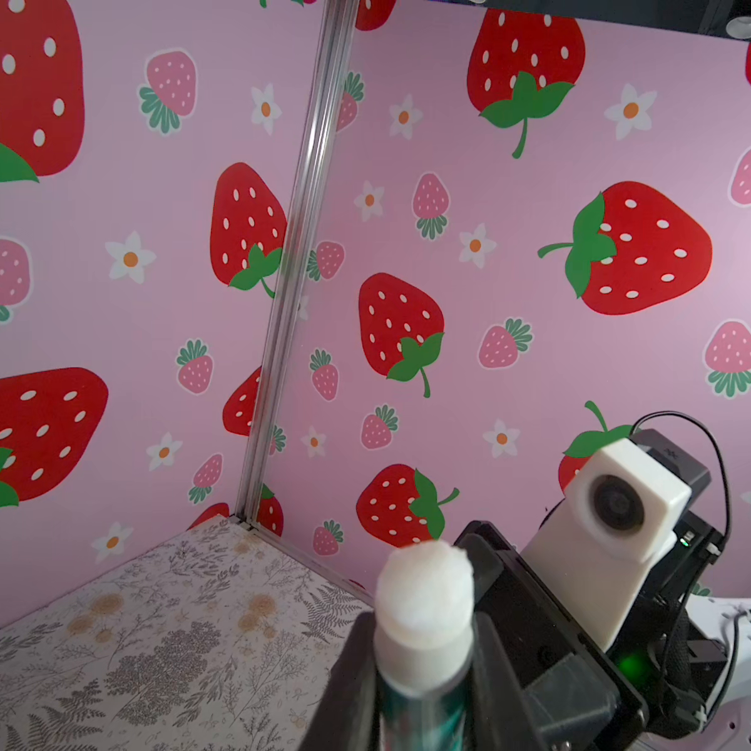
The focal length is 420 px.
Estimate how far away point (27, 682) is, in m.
0.507
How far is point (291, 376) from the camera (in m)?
0.831
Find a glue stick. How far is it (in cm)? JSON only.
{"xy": [437, 668], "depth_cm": 6.6}
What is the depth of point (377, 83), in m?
0.682
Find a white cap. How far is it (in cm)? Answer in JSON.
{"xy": [412, 608], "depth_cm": 6.5}
